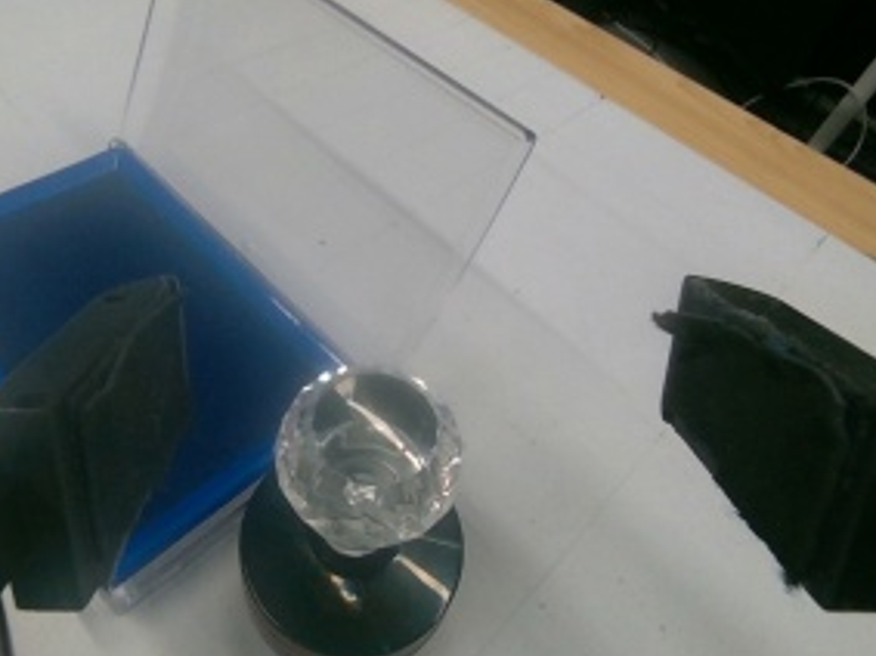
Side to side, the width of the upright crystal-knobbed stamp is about 32 mm.
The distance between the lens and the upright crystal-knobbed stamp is 116 mm.
